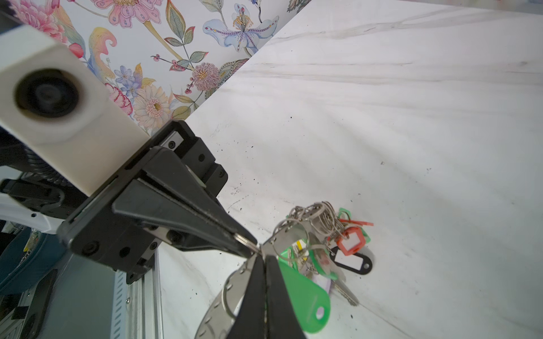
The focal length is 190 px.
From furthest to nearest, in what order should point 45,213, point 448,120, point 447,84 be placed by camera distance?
point 447,84
point 448,120
point 45,213

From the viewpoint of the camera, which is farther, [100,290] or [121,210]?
[100,290]

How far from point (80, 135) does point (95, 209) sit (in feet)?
0.130

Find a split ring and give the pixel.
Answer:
(246,241)

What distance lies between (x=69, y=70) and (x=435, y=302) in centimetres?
31.7

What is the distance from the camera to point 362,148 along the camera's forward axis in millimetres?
290

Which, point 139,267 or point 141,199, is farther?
point 139,267

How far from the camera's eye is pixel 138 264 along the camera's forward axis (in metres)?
0.139

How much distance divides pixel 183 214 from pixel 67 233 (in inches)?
2.56

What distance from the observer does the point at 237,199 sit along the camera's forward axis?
360 mm

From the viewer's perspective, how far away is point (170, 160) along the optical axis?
121 mm

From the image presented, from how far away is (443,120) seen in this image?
254 mm

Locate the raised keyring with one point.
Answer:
(227, 301)

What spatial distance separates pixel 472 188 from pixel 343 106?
0.197m

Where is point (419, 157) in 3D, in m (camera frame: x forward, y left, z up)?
(0.247, -0.203, 0.004)

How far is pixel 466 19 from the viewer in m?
0.304

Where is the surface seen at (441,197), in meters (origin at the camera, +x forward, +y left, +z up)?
(0.218, -0.203, -0.040)

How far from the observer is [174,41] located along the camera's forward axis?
535mm

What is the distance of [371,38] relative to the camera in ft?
1.258
